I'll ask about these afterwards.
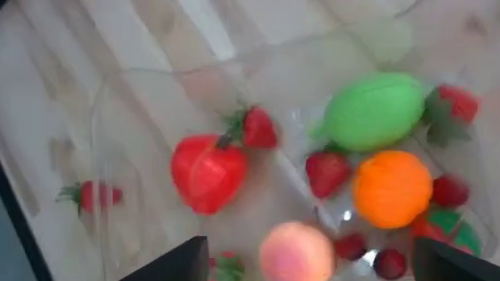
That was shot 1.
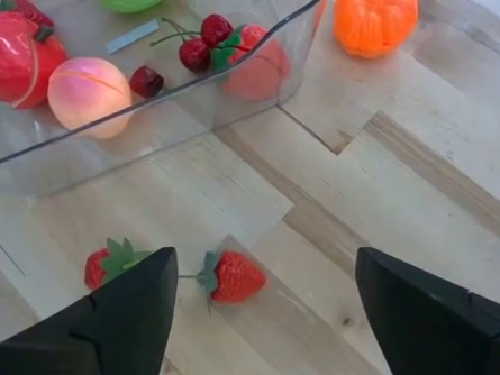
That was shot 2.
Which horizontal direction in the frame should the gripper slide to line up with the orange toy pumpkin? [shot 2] right
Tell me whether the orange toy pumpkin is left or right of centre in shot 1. right
